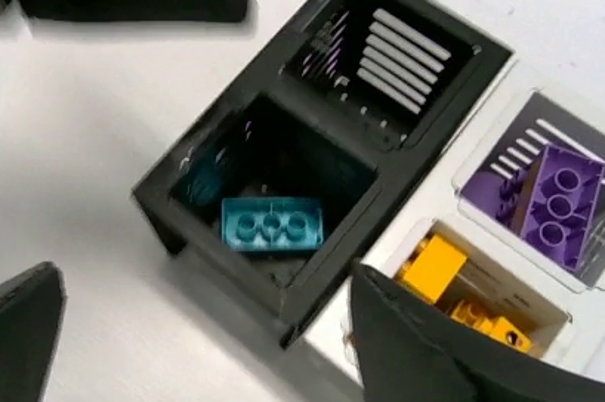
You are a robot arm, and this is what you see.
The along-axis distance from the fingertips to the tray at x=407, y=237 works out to 84 millimetres.
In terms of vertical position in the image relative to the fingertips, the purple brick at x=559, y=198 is further up.
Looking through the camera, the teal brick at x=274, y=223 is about 370 millimetres away.
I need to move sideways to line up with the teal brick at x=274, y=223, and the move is 34 millimetres to the right.
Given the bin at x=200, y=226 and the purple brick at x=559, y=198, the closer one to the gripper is the bin.
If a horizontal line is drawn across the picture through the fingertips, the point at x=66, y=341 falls below it.
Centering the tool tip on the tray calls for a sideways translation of 90 millimetres to the right.
